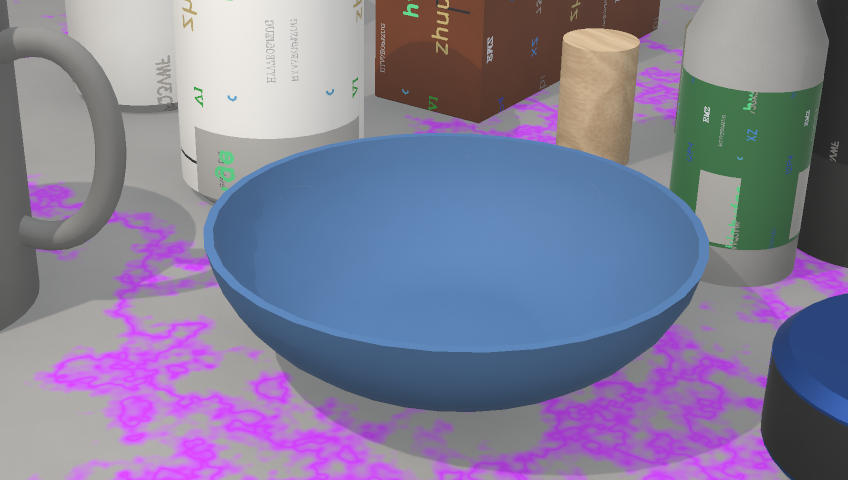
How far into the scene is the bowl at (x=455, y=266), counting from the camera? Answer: About 49 centimeters
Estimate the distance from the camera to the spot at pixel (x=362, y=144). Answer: About 49 centimeters
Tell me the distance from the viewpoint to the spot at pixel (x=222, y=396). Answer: About 42 centimeters
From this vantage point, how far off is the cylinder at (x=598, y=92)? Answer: About 57 centimeters
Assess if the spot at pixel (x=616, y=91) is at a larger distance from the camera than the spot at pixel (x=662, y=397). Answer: Yes
